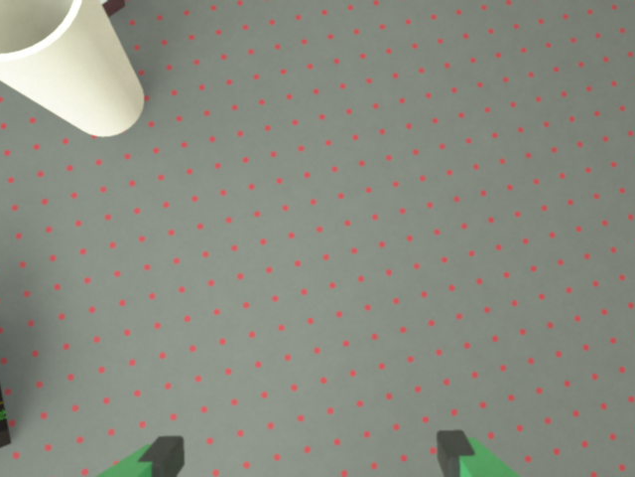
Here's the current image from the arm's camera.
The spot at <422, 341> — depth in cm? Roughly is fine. roughly 31 cm
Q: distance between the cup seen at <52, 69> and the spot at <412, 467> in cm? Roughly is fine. roughly 28 cm
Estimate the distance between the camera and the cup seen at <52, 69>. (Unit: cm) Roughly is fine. roughly 24 cm
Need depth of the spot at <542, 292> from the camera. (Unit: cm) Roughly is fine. roughly 32 cm
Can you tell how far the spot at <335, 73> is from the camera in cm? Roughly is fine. roughly 34 cm
